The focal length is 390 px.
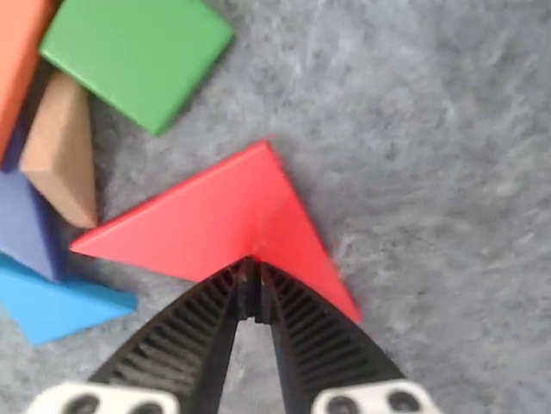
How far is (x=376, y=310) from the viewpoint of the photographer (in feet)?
0.434

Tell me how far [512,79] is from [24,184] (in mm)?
136

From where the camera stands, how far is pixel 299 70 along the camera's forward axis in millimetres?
106

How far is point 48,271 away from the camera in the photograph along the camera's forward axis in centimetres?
11.5

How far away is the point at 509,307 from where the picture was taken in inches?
5.22

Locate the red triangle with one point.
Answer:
(224, 216)

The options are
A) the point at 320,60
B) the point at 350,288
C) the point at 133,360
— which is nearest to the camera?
the point at 133,360

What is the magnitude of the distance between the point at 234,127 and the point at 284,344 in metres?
0.059

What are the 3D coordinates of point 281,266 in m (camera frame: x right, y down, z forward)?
(0.003, 0.020, 0.125)

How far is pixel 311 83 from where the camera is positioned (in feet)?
0.351

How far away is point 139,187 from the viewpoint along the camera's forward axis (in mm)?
116

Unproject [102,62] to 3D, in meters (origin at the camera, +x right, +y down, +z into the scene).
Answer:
(-0.041, -0.034, 0.095)

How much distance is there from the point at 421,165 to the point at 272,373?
88mm

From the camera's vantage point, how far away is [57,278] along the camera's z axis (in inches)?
4.59

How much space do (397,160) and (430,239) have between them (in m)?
0.028

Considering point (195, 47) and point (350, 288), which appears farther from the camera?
point (350, 288)

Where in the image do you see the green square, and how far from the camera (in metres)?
(138, 52), 0.095 metres

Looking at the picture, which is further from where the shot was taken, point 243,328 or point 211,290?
point 243,328

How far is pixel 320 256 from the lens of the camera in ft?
0.404
